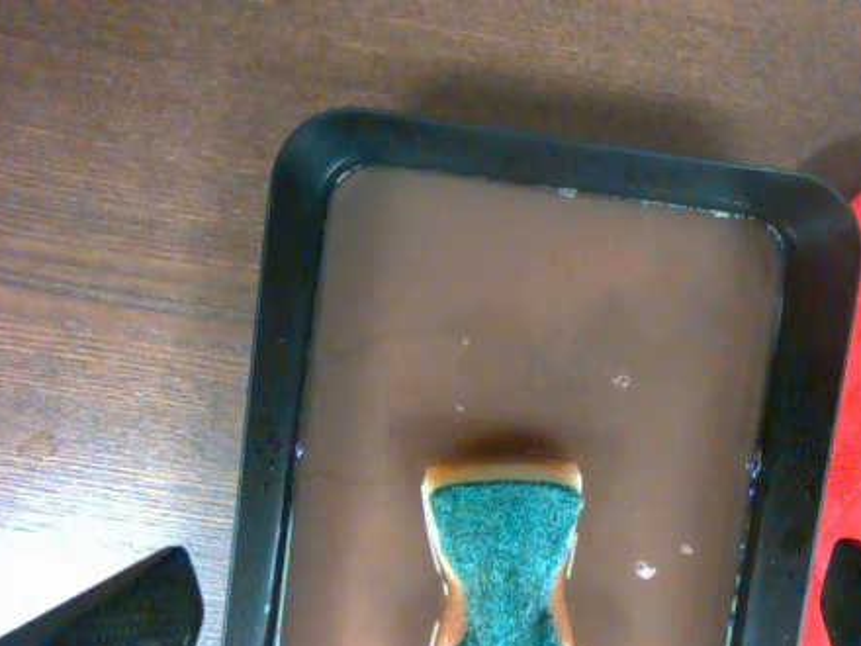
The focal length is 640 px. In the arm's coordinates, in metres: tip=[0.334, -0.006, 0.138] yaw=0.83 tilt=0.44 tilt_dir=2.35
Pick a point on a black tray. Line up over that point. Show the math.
Black tray: at (280, 392)
Going straight down, the gripper lands at: (504, 437)
Offset right in the image ≈ -0.076 m
Offset up in the image ≈ 0.018 m
Image right, in the arm's axes = (cos(yaw), sin(yaw)) = (cos(0.83), sin(0.83)) = (0.675, 0.738)
Image up, in the arm's axes = (-sin(yaw), cos(yaw)) = (-0.738, 0.675)
Move = offset right * image right + offset up * image up = -0.076 * (0.675, 0.738) + 0.018 * (-0.738, 0.675) = (-0.065, -0.044) m
New position = tip + move = (0.334, -0.006) + (-0.065, -0.044) = (0.269, -0.050) m
Distance to move = sqrt((-0.065)^2 + (-0.044)^2) = 0.078 m
Lined up before moving (within 0.02 m)? 0.078 >= 0.02, so no
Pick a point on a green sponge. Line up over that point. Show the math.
Green sponge: at (505, 586)
Going straight down, the gripper lands at: (504, 437)
Offset right in the image ≈ 0.001 m
Offset up in the image ≈ -0.045 m
Image right, in the arm's axes = (cos(yaw), sin(yaw)) = (cos(0.83), sin(0.83)) = (0.675, 0.738)
Image up, in the arm's axes = (-sin(yaw), cos(yaw)) = (-0.738, 0.675)
Move = offset right * image right + offset up * image up = 0.001 * (0.675, 0.738) + (-0.045) * (-0.738, 0.675) = (0.034, -0.030) m
New position = tip + move = (0.334, -0.006) + (0.034, -0.030) = (0.368, -0.036) m
Distance to move = sqrt(0.034^2 + (-0.030)^2) = 0.045 m
Lined up before moving (within 0.02 m)? 0.045 >= 0.02, so no
